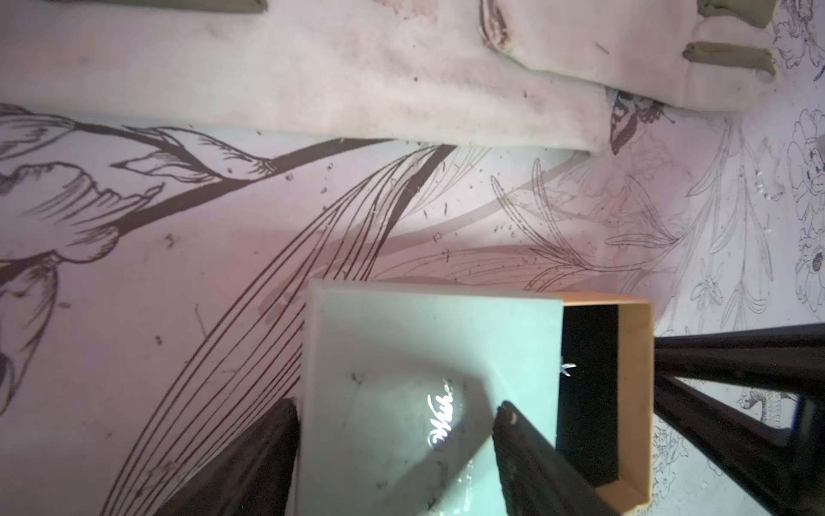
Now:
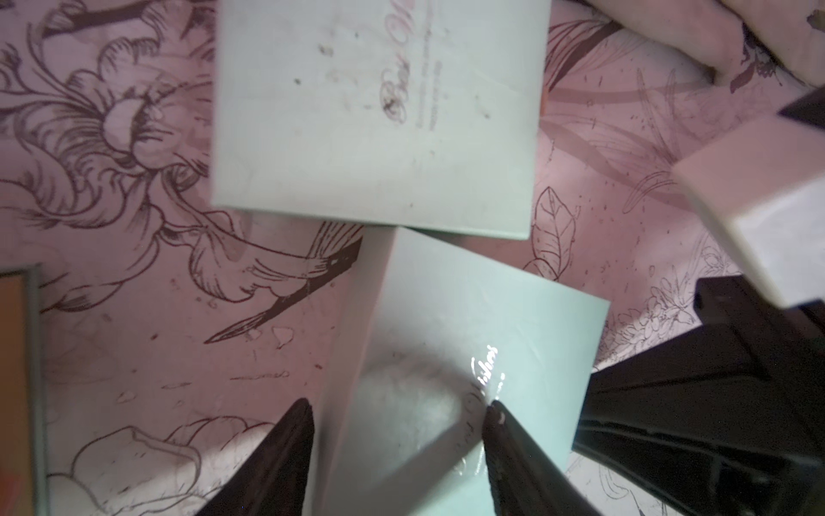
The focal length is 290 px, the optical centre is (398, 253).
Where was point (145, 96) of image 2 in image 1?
out of view
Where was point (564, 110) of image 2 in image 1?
[406, 257]
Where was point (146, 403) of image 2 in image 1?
out of view
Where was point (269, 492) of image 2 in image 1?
on the gripper
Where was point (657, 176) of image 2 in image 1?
[543, 275]
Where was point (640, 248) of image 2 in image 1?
hidden
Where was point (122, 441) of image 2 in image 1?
out of view
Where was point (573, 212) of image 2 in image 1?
hidden
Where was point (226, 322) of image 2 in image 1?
out of view
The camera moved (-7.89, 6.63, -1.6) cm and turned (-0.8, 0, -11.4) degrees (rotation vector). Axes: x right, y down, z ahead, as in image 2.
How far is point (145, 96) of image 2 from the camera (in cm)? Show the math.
Same point in image 1: out of view, so can't triangulate
Depth by eye ≈ 8.6 cm
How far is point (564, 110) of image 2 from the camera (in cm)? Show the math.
Same point in image 1: (406, 257)
Lens distortion: small, but non-square pixels can throw off triangulation
Depth by eye ≈ 14.2 cm
